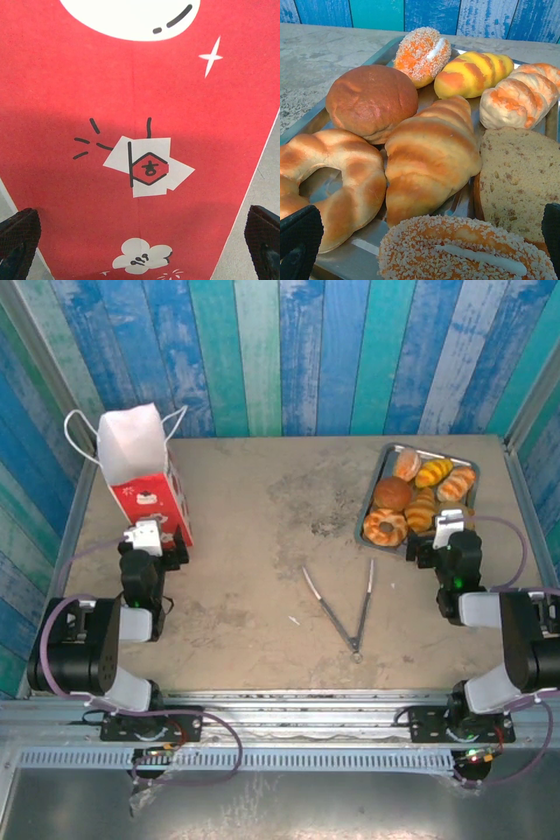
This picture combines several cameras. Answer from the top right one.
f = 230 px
(1) How distant is the tray at (x=355, y=248) from the gripper fingertips?
Solution: 9.8 cm
